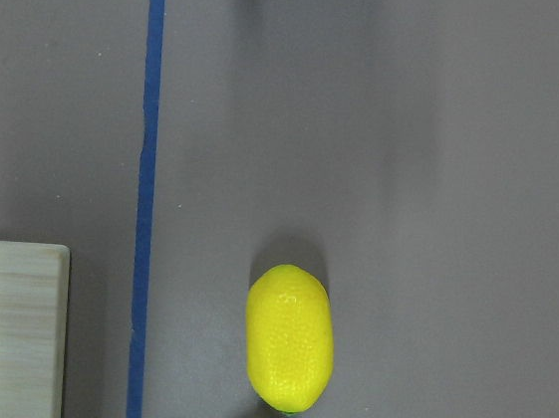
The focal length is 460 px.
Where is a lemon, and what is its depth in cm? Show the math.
Pixel: (289, 339)
Edges: (246, 339), (333, 339)
Size in the image = 333 - 246 = 87 px
Physical size: about 5.0 cm
Distance from the camera = focal length * physical size / size in the image = 460 * 5.0 / 87 = 26.4 cm
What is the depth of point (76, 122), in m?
0.29
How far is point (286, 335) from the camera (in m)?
0.26
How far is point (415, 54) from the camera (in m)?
0.30
